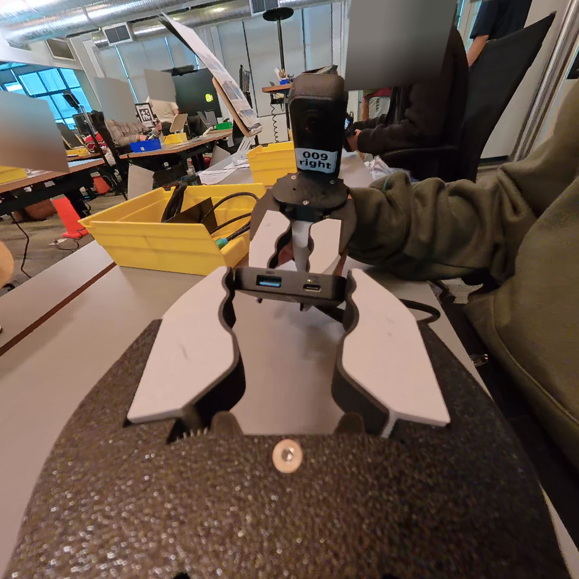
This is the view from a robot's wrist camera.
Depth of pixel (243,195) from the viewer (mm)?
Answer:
526 mm
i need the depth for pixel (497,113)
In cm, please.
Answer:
84.1 cm
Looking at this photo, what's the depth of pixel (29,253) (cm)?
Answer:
258.7 cm
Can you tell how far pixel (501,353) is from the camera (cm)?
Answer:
24.8 cm
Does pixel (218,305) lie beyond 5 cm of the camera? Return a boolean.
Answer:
true
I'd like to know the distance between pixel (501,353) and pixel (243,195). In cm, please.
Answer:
50.0 cm
